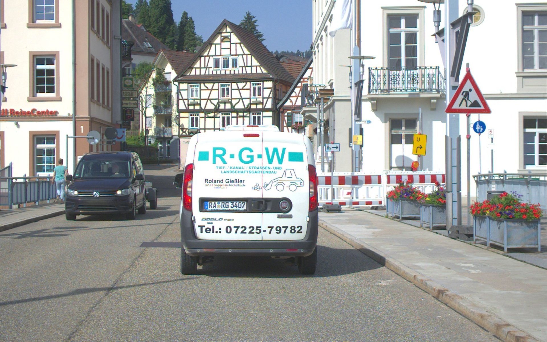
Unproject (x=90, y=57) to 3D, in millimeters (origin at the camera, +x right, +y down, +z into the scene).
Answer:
(-7985, -4809, 43030)

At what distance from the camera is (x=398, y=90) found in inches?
1328

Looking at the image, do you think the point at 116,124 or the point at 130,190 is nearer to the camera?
the point at 130,190

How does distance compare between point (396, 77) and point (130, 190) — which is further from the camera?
point (396, 77)

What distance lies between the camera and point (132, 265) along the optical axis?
1354cm

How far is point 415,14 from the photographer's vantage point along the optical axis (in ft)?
111

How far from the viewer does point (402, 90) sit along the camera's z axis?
3368 cm

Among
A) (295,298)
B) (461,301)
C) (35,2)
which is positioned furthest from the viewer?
(35,2)

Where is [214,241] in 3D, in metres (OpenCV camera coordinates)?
(-0.70, 0.90, 11.96)

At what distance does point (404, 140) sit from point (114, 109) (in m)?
20.0

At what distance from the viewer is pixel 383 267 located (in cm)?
1353

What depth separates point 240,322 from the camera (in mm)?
9003

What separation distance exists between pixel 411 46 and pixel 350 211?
938 cm

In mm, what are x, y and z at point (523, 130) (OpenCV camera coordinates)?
(8542, -1227, 33057)

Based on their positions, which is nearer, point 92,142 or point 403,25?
point 403,25

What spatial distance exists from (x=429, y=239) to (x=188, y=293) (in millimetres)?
7246

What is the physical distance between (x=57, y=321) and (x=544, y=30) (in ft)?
90.0

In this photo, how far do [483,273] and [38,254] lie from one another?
7063 mm

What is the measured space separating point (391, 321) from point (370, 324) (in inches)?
12.3

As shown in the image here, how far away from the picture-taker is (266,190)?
472 inches

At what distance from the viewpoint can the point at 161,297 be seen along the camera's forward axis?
10.3 m

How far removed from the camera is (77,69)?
43111mm

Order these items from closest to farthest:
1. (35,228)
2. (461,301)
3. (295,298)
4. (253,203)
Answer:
(461,301) → (295,298) → (253,203) → (35,228)
